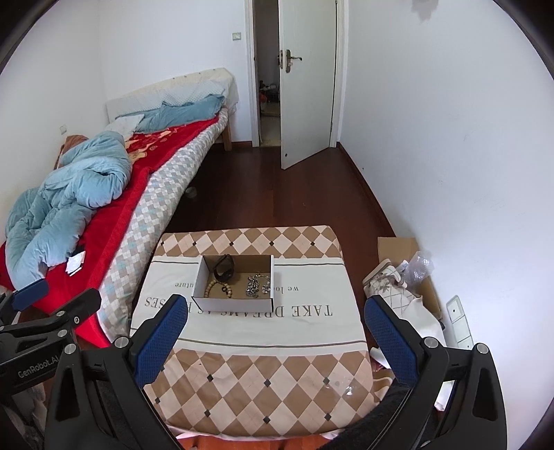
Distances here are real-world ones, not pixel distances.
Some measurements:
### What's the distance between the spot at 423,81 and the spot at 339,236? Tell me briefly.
104.2 cm

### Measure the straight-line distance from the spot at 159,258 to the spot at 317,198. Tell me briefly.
Just about 121.7 cm.

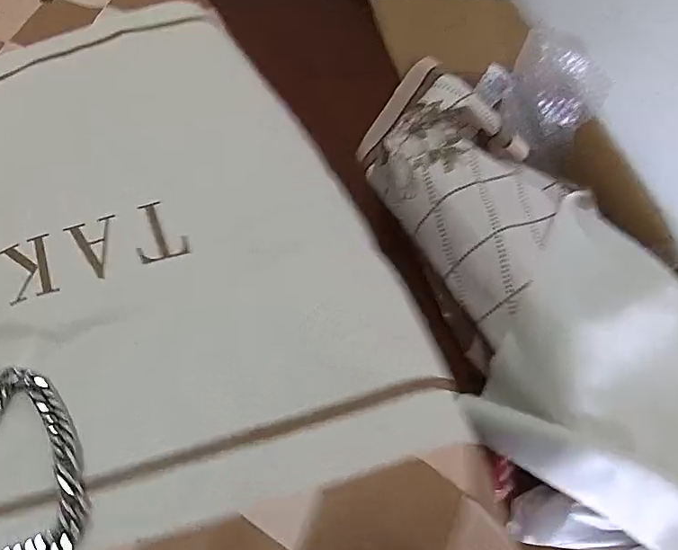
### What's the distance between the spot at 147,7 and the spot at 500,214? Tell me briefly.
38.6 cm

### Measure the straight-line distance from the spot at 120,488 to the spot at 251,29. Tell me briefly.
Just about 102.2 cm.

